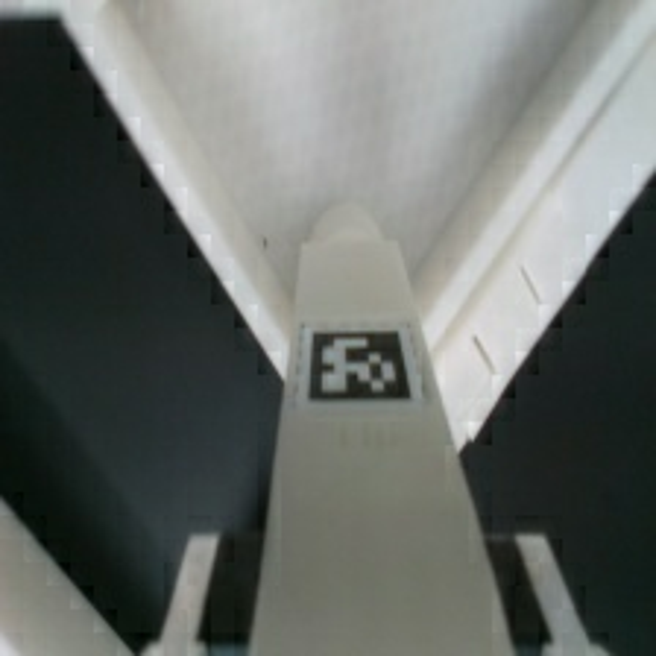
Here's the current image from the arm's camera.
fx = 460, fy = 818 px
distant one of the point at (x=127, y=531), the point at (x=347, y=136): The point at (x=127, y=531).
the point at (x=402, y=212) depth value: 175 mm.
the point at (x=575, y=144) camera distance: 148 mm.
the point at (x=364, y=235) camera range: 168 mm.
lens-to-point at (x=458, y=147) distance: 171 mm.
